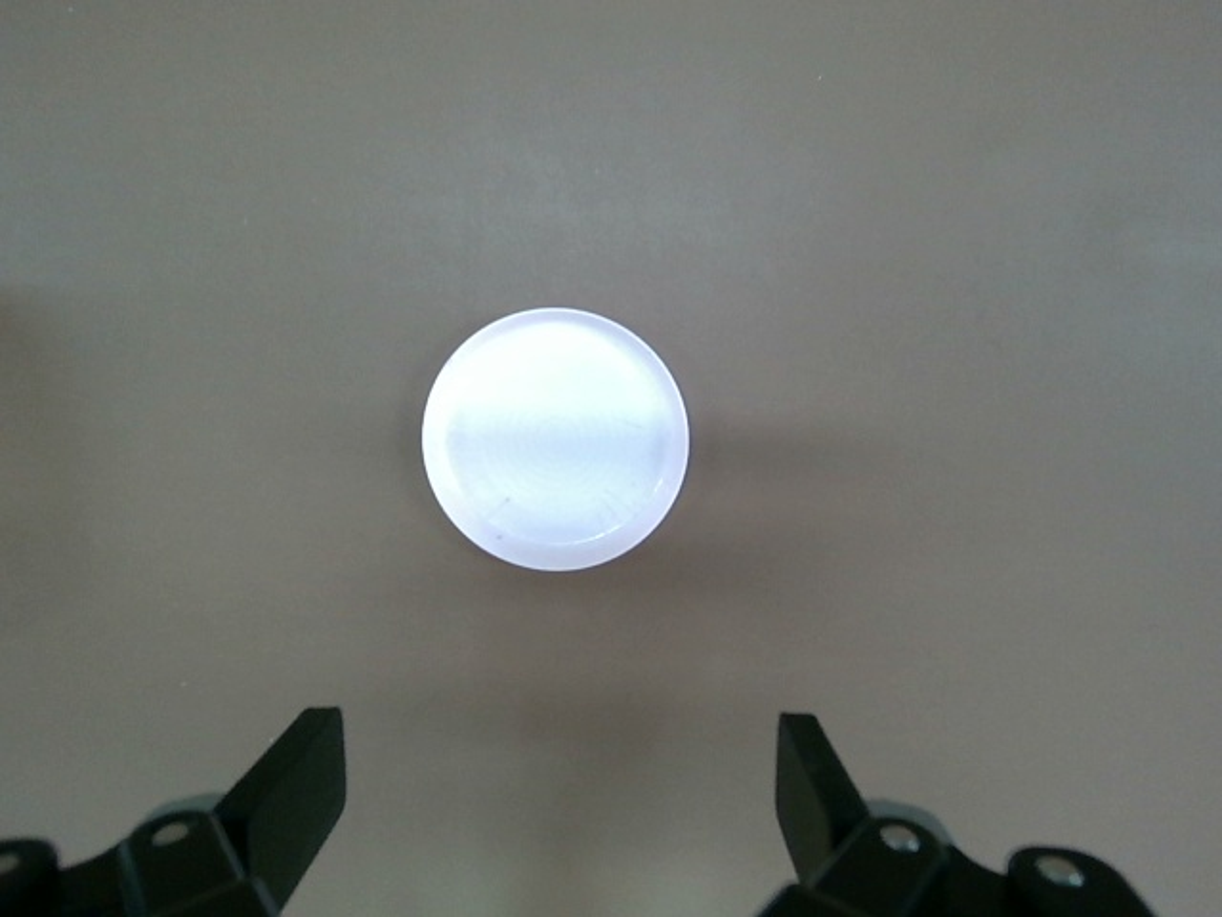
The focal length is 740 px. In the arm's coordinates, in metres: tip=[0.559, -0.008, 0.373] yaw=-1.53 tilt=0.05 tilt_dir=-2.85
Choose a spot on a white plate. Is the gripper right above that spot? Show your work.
White plate: at (554, 438)
Where the gripper would land: (588, 457)
Offset right in the picture ~ -0.023 m
Offset up in the picture ~ 0.014 m
Picture right, in the arm's axes = (cos(yaw), sin(yaw)) = (cos(-1.53), sin(-1.53)) = (0.041, -0.999)
Picture up, in the arm's axes = (-sin(yaw), cos(yaw)) = (0.999, 0.041)
Move = offset right * picture right + offset up * picture up = -0.023 * (0.041, -0.999) + 0.014 * (0.999, 0.041) = (0.013, 0.024) m
Target = tip + move = (0.559, -0.008) + (0.013, 0.024) = (0.572, 0.016) m
Distance to move = sqrt(0.013**2 + 0.024**2) = 0.027 m
Lined up (within 0.02 m)? 0.027 >= 0.02, so no
